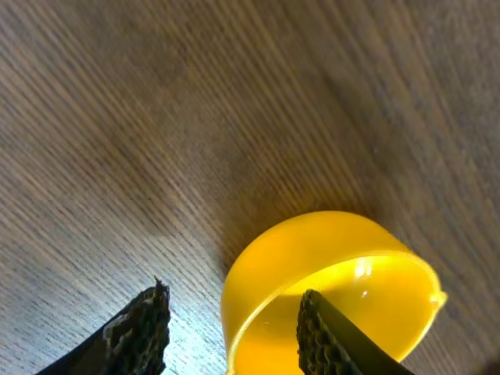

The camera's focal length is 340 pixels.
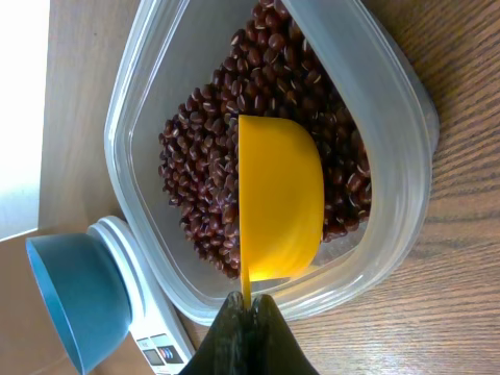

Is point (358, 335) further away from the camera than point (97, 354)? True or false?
False
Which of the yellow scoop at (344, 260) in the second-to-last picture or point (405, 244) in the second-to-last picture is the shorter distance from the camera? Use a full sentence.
Comparing the yellow scoop at (344, 260) in the second-to-last picture with point (405, 244) in the second-to-last picture, the nearer to the camera is the yellow scoop at (344, 260) in the second-to-last picture.
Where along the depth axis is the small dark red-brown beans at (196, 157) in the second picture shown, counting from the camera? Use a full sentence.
The small dark red-brown beans at (196, 157) in the second picture shown has a depth from the camera of 0.173 m.
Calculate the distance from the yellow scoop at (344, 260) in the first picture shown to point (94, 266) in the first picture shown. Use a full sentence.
The yellow scoop at (344, 260) in the first picture shown and point (94, 266) in the first picture shown are 0.079 m apart.
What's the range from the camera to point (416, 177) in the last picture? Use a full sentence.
Point (416, 177) in the last picture has a depth from the camera of 0.078 m.
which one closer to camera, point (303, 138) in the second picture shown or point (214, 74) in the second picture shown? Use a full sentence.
In the depth comparison of point (303, 138) in the second picture shown and point (214, 74) in the second picture shown, the closer one is point (303, 138) in the second picture shown.
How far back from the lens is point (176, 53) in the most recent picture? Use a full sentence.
Along the camera's viewing axis, point (176, 53) in the most recent picture is 0.139 m out.
